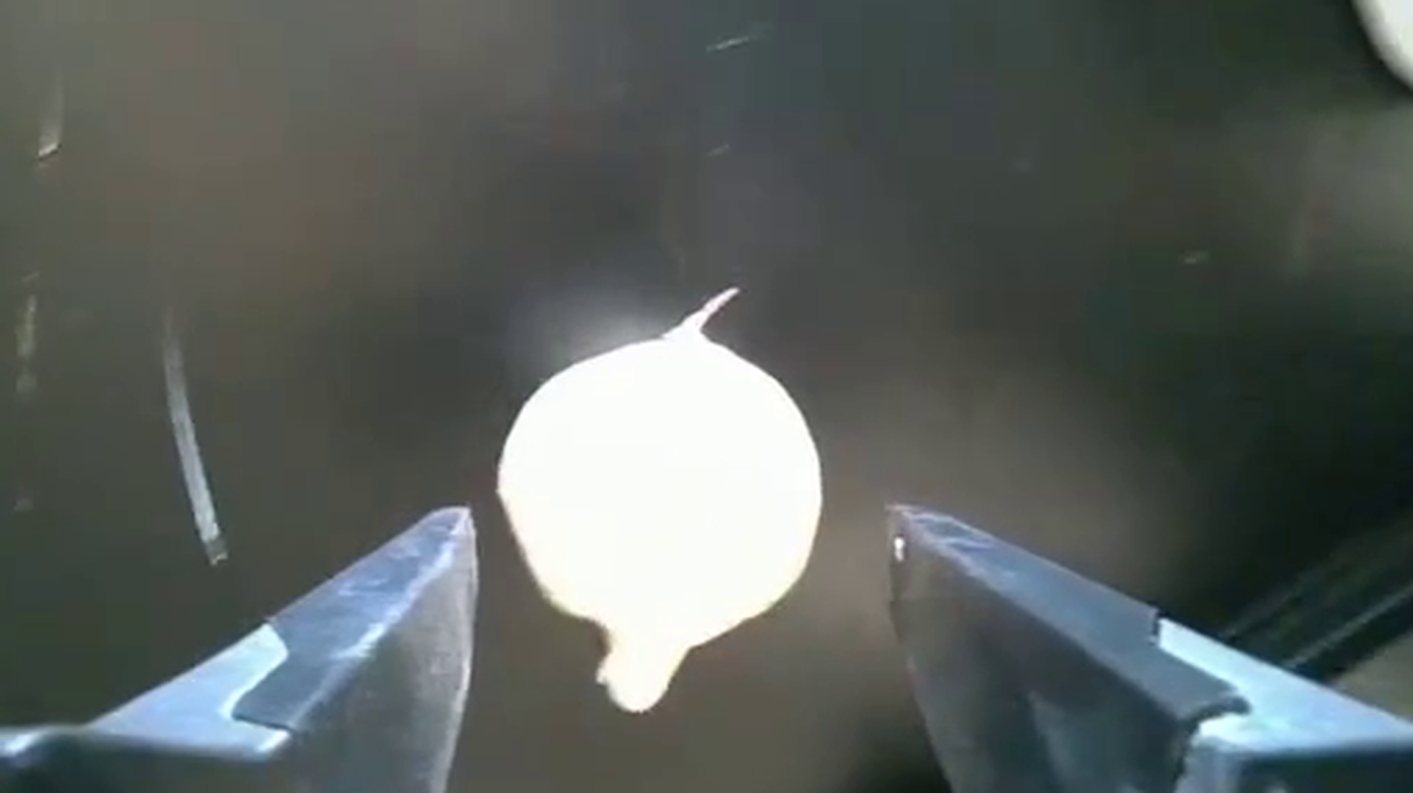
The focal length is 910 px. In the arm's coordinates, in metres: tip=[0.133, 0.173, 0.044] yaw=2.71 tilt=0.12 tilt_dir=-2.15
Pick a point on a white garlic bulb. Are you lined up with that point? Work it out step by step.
White garlic bulb: pixel (660, 482)
Where the gripper would land: (688, 497)
Gap right in the picture ≈ -0.004 m
Gap up in the picture ≈ 0.001 m
Picture right, in the arm's axes = (cos(yaw), sin(yaw)) = (cos(2.71), sin(2.71)) = (-0.908, 0.418)
Picture up, in the arm's axes = (-sin(yaw), cos(yaw)) = (-0.418, -0.908)
Move = gap right · picture right + gap up · picture up = -0.004 · (-0.908, 0.418) + 0.001 · (-0.418, -0.908) = (0.003, -0.003) m
Target = tip + move = (0.133, 0.173) + (0.003, -0.003) = (0.136, 0.170) m
Distance to move = √(0.003² + (-0.003)²) = 0.004 m
Lined up (within 0.02 m)? 0.004 < 0.02, so yes
